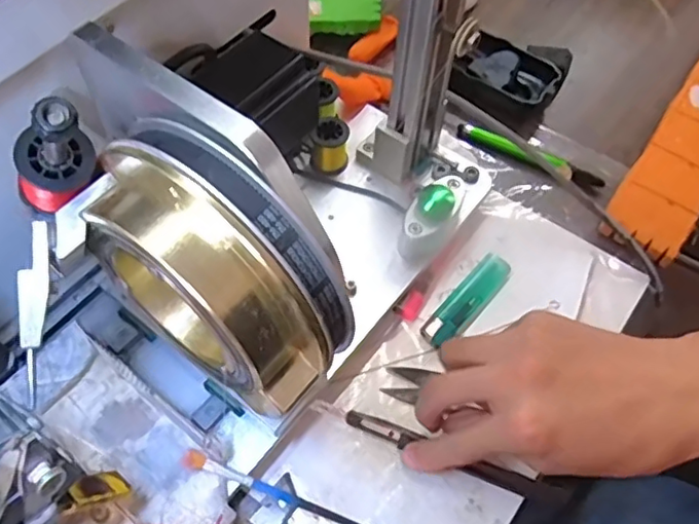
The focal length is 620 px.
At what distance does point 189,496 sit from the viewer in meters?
0.322

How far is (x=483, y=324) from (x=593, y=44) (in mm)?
306

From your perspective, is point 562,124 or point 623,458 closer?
point 623,458

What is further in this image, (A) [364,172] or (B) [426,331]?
(A) [364,172]

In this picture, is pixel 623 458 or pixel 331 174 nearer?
pixel 623 458

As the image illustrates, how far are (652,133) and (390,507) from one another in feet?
1.145

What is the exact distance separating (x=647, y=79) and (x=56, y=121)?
0.502 m

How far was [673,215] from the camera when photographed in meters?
0.443

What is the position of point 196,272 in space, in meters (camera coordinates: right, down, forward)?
(-0.050, 0.004, 0.203)

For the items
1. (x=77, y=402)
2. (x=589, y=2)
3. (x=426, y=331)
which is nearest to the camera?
(x=77, y=402)

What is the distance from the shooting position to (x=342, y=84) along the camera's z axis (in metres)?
0.479

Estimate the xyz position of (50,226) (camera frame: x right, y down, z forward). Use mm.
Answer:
(-109, -13, 223)

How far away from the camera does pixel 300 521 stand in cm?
34.0

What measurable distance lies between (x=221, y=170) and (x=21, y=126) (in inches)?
6.06

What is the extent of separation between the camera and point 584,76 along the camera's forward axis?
0.534m

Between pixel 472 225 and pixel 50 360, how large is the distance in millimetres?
287

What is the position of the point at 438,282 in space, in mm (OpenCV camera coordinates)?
(60, 14, 428)

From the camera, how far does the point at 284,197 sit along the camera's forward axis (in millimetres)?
214

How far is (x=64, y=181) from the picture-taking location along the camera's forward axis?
225 millimetres

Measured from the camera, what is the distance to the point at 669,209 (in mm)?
447

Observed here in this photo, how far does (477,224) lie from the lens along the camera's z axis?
1.479 feet

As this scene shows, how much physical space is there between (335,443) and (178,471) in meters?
0.091

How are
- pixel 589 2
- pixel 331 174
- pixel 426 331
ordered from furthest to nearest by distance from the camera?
1. pixel 589 2
2. pixel 331 174
3. pixel 426 331
